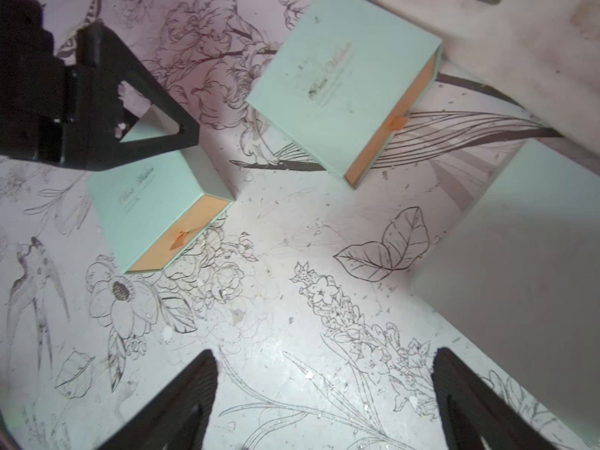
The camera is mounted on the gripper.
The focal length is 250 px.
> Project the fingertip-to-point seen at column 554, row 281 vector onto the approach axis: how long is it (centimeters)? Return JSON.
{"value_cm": 2.9}
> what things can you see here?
there are a few pale mint boxes on a surface with floral line drawings, plus some black gripper parts.
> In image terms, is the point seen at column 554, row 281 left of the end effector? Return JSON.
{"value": false}
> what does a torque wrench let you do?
it lets you tighten a bolt to a specific amount of turning force.
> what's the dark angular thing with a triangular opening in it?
it looks like a black gripper finger or jaw.
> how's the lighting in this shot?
dim and uneven, with a slight pinkish tint
